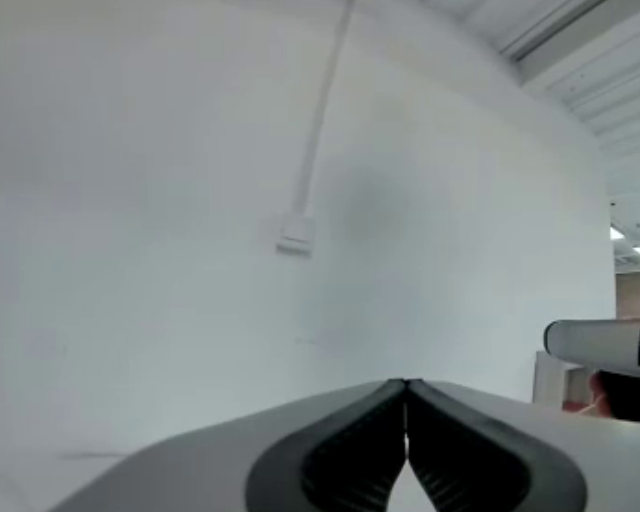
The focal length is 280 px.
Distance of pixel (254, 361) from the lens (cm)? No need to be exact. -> 71 centimetres
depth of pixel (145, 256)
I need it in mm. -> 686 millimetres
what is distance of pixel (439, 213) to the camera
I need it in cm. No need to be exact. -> 91 centimetres
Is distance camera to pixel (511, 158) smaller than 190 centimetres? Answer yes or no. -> yes
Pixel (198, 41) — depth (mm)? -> 770 millimetres
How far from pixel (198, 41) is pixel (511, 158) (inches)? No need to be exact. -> 54 inches
